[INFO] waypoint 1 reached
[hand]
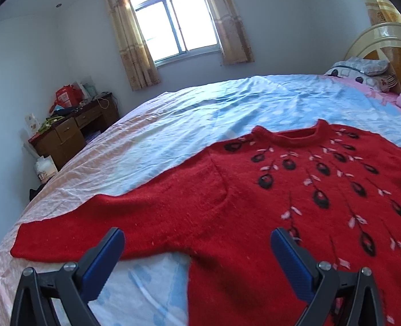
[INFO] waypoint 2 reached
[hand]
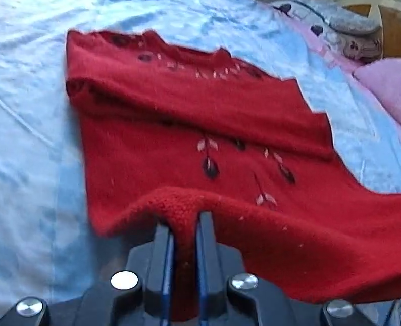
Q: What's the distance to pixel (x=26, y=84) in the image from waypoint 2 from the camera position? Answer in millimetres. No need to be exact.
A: around 287 millimeters
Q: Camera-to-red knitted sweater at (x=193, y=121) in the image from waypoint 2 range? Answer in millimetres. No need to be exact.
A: around 330 millimeters
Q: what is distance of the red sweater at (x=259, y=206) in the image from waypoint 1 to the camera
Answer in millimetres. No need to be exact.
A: around 171 millimeters
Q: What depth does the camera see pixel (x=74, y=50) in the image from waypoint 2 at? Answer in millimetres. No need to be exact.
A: around 340 millimeters
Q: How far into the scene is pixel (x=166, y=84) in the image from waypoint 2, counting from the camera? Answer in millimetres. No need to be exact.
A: around 361 millimeters
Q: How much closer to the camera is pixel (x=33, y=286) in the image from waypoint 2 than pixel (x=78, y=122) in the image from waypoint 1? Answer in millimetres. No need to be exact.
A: 1269 millimeters
